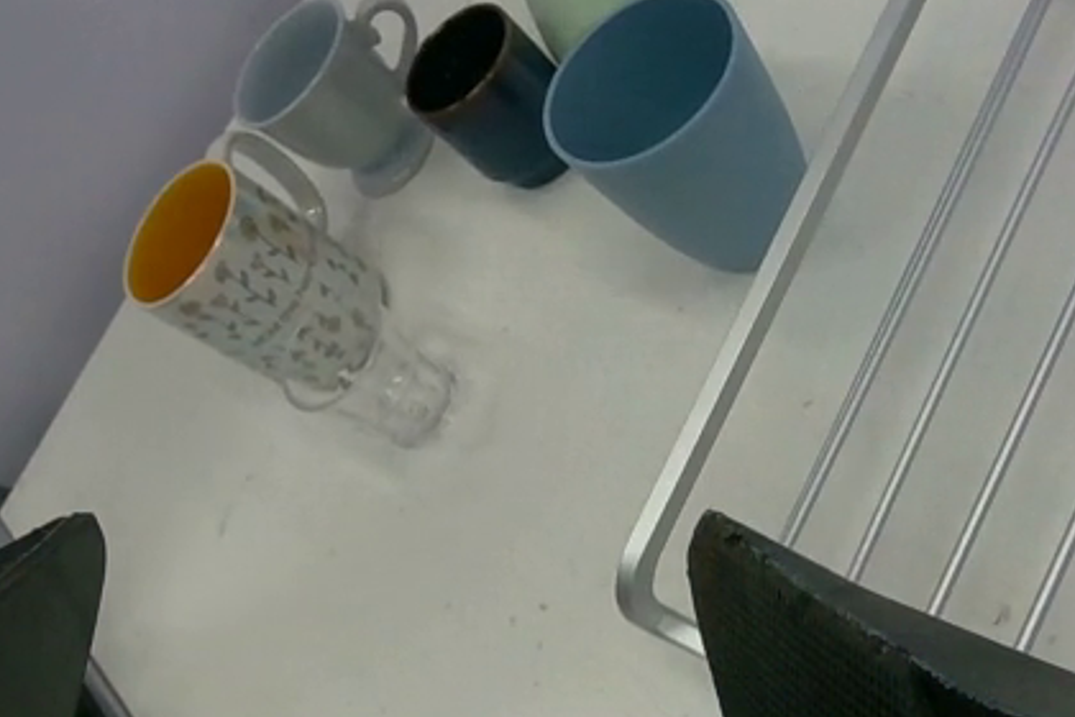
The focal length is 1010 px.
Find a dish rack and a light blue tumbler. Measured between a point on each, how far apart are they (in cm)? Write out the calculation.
Dish rack: at (1053, 359), depth ≈ 33.0 cm
Light blue tumbler: at (653, 85), depth ≈ 40.4 cm
Difference across the image ≈ 16.0 cm
Depth difference = 40.4 − 33.0 = 7.4 cm
Total distance = √(difference across the image² + depth difference²) = √(16.0² + 7.4²) = 17.6 cm
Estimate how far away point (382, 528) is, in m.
0.505
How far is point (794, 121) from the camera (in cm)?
43.8
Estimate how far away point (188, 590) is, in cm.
58.8
